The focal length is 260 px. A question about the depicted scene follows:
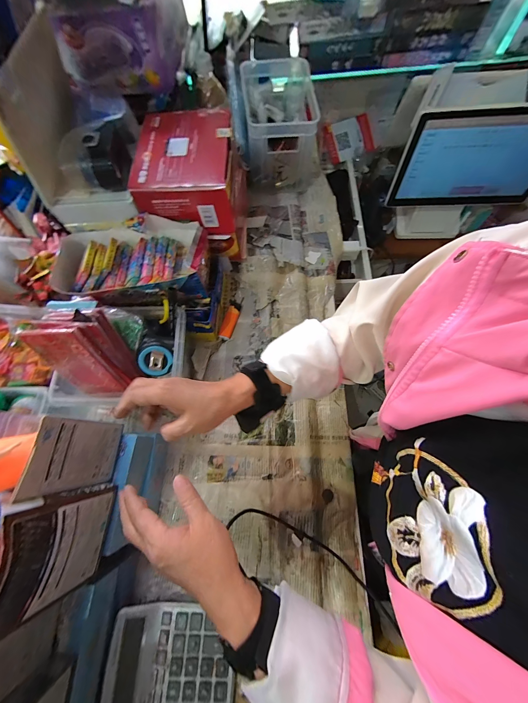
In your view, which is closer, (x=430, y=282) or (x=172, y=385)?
(x=430, y=282)

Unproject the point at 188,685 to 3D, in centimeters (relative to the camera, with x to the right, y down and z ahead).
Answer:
(-10.1, 45.1, 35.3)

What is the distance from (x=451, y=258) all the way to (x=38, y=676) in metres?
0.578

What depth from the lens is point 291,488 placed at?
44.9 centimetres

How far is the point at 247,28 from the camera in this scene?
0.571 metres

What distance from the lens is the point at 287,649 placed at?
0.696ft

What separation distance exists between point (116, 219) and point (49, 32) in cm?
23.2

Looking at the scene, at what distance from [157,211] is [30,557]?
1.462ft

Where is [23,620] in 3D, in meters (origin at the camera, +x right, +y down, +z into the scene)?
(-0.213, 0.238, 0.232)

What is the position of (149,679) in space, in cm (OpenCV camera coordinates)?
(-15.6, 45.0, 35.8)

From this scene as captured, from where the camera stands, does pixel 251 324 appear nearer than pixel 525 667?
No

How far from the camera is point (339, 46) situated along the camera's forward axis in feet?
2.088

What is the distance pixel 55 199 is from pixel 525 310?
0.595 m

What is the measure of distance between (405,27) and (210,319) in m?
0.831

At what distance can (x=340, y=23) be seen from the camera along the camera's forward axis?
60.1 cm

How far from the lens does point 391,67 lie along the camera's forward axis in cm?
68.3

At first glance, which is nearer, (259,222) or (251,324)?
(251,324)

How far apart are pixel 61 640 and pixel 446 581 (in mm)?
422

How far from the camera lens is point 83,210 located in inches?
16.87

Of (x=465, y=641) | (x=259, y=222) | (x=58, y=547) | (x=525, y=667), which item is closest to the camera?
(x=525, y=667)

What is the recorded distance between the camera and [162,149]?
0.411 m

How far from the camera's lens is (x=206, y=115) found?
1.431 ft

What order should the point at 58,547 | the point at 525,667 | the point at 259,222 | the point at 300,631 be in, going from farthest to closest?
the point at 259,222, the point at 58,547, the point at 300,631, the point at 525,667
